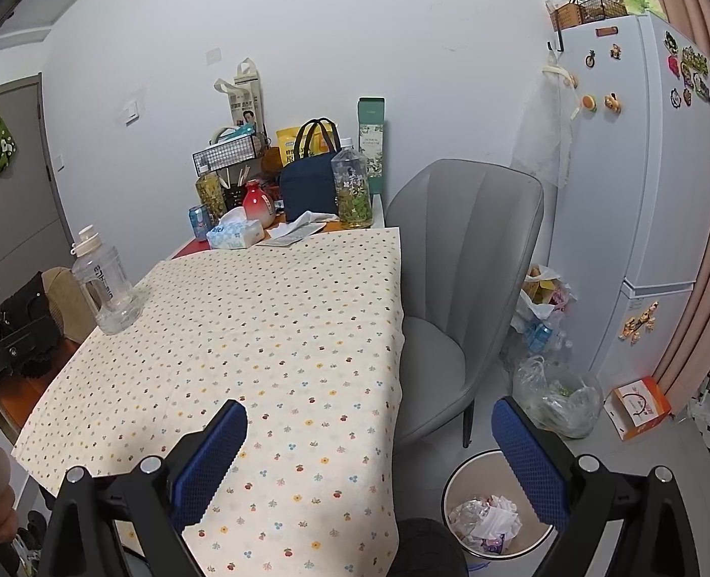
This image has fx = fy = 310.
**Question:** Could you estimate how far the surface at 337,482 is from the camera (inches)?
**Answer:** Roughly 9.6 inches from the viewpoint.

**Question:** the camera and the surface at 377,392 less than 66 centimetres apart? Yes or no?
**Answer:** Yes.

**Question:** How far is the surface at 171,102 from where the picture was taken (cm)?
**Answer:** The camera is 97.4 centimetres from the surface at 171,102.

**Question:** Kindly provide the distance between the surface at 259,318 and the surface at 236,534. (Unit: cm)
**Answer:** About 34.1 centimetres apart.

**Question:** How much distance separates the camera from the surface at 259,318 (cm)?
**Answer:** Roughly 49.0 centimetres.

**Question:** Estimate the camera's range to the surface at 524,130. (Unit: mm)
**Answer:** About 941 millimetres from the camera.

